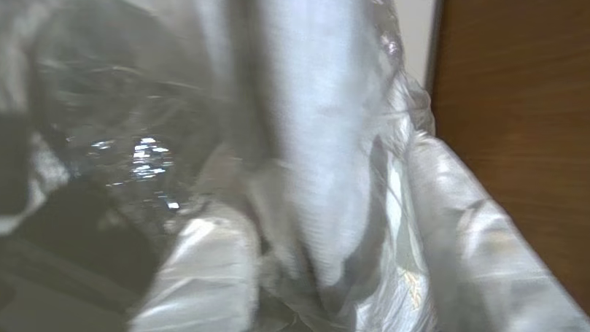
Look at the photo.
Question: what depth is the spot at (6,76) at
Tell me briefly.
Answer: Close to 0.202 m.

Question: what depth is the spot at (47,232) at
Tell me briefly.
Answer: Close to 0.209 m.

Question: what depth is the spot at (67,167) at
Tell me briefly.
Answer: Close to 0.211 m.

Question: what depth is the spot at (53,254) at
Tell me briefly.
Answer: Close to 0.210 m.

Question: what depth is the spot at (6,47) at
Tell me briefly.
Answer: Close to 0.202 m.

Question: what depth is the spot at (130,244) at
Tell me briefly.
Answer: Close to 0.220 m.

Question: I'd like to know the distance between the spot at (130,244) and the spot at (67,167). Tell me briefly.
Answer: Close to 0.045 m.

